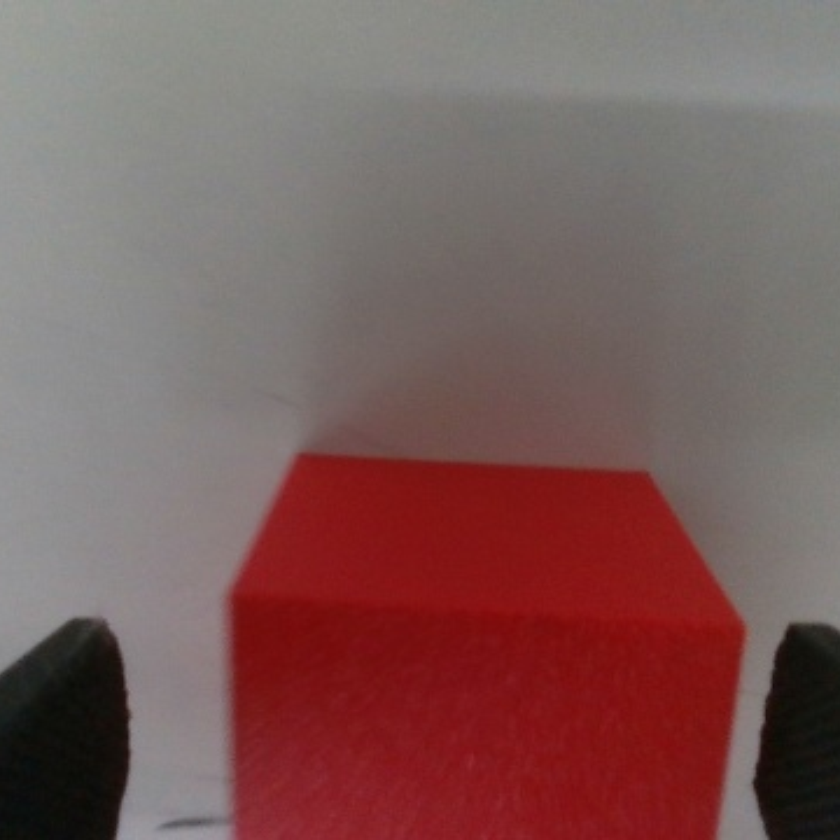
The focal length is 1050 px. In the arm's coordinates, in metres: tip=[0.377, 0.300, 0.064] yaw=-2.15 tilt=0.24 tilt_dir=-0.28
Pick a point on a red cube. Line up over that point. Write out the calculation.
Red cube: pixel (486, 626)
Going straight down, the gripper lands at: (434, 709)
Error right in the image ≈ 0.005 m
Error up in the image ≈ 0.015 m
Image right, in the arm's axes = (cos(yaw), sin(yaw)) = (cos(-2.15), sin(-2.15)) = (-0.547, -0.837)
Image up, in the arm's axes = (-sin(yaw), cos(yaw)) = (0.837, -0.547)
Move = error right · image right + error up · image up = 0.005 · (-0.547, -0.837) + 0.015 · (0.837, -0.547) = (0.010, -0.012) m
Goal = tip + move = (0.377, 0.300) + (0.010, -0.012) = (0.387, 0.288) m
Length of the move = √(0.010² + (-0.012)²) = 0.016 m
Lined up to begin with (within 0.02 m)? 0.016 < 0.02, so yes
